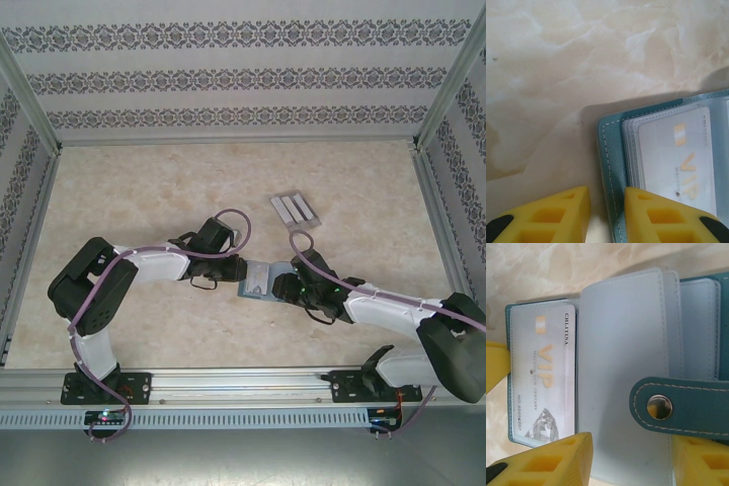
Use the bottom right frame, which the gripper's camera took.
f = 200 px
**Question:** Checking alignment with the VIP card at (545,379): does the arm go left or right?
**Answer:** left

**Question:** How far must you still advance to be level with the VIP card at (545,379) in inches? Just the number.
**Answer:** 1.6

